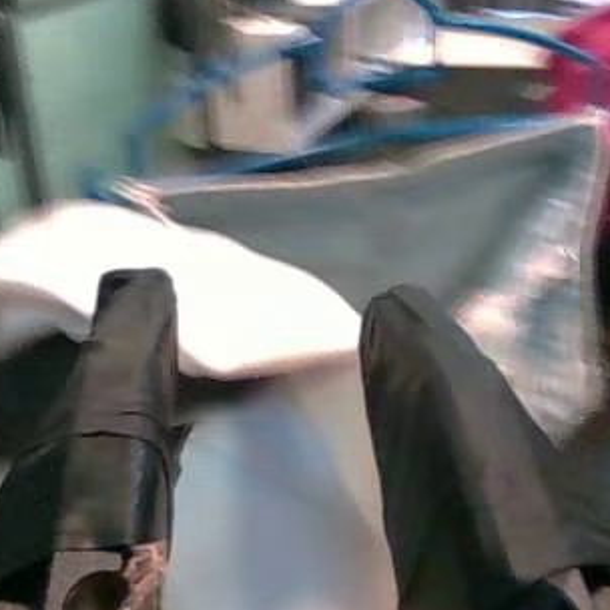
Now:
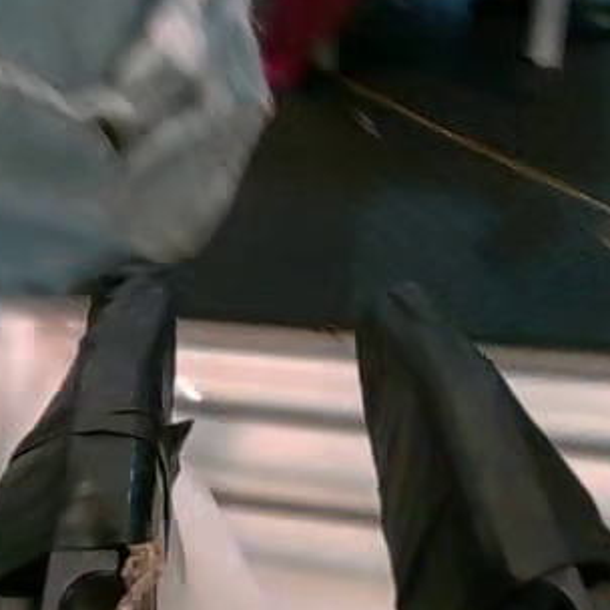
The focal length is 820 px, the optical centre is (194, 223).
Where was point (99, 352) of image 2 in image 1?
on the gripper
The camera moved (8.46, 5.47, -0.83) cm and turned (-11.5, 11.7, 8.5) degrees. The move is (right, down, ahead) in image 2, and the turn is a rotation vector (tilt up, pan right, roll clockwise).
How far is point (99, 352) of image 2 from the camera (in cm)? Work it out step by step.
Same point in image 1: it moves with the camera, so can't triangulate
Depth ≈ 7.9 cm
